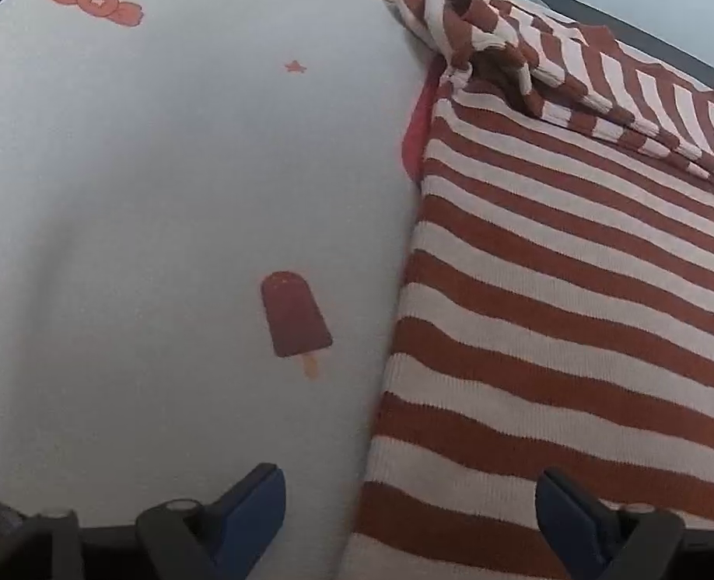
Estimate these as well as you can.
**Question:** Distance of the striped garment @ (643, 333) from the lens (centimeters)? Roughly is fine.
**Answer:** 23 cm.

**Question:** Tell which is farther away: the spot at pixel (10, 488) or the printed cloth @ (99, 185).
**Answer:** The printed cloth @ (99, 185).

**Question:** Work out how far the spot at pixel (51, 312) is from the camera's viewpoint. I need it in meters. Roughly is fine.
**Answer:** 0.19 m.

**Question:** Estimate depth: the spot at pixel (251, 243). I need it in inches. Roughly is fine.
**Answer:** 9 in.

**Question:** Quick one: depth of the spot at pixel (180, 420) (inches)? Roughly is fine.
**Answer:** 7 in.

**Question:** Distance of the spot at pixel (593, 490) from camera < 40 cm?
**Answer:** Yep.

